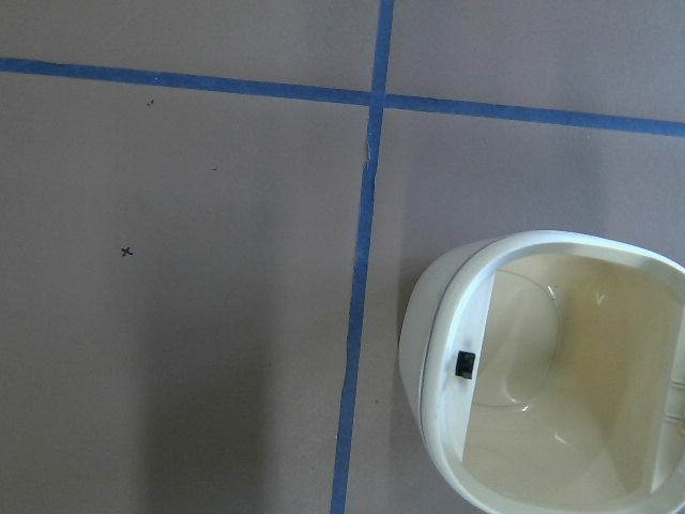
Question: How far is the spot at column 328, row 238 from where the picture was taken?
Answer: 35.4cm

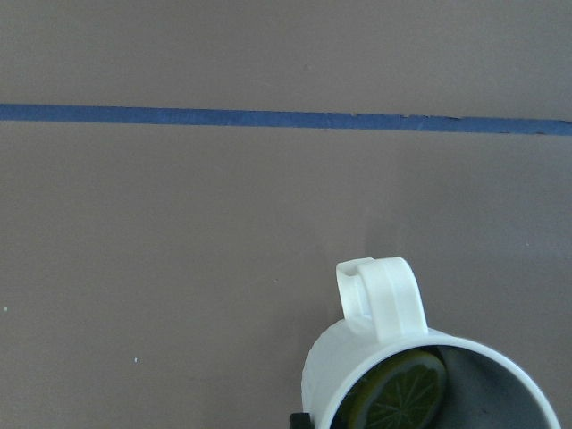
Question: How far is the spot at column 392, row 340 from where the picture was taken?
Answer: 17.1cm

